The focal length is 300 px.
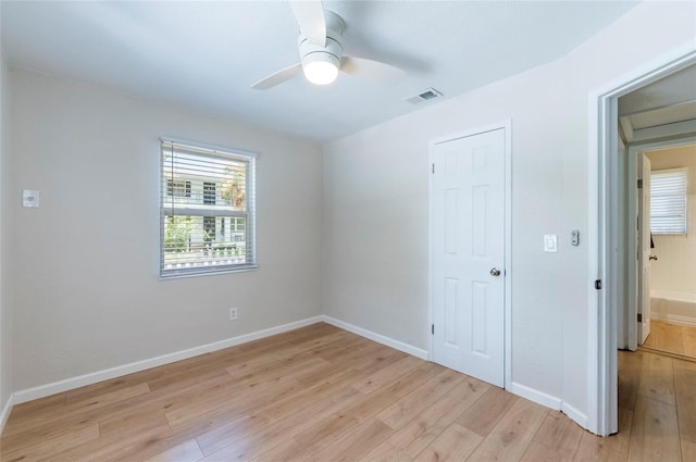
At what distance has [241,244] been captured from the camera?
335 cm

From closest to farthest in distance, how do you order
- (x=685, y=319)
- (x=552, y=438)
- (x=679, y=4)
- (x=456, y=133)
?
(x=679, y=4), (x=552, y=438), (x=456, y=133), (x=685, y=319)

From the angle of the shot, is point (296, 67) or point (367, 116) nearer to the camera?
point (296, 67)

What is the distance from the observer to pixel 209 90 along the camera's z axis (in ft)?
8.19

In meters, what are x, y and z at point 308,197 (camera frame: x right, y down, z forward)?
(-0.52, -0.44, 3.92)

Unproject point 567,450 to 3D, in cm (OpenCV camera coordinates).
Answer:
(122, 123, 168)

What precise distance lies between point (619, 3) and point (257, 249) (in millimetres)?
3369

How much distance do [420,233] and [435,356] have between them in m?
1.16

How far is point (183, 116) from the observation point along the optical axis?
288 centimetres

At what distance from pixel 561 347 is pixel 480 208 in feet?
3.72

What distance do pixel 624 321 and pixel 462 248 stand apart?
2.05 metres

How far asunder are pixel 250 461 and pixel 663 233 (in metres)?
5.43

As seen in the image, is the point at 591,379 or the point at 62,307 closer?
the point at 591,379

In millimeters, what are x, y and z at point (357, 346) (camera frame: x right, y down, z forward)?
(99, 1235, 3219)

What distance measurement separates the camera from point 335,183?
12.8 feet

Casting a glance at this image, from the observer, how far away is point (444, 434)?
1830 millimetres

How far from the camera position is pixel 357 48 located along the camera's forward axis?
6.21ft

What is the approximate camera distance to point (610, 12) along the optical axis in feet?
5.24

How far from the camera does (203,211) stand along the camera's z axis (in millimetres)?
3018

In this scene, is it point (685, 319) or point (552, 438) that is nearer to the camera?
point (552, 438)

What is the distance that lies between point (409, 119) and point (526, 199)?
4.56 ft

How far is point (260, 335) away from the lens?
3.42 m

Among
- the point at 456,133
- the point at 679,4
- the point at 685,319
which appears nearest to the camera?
the point at 679,4
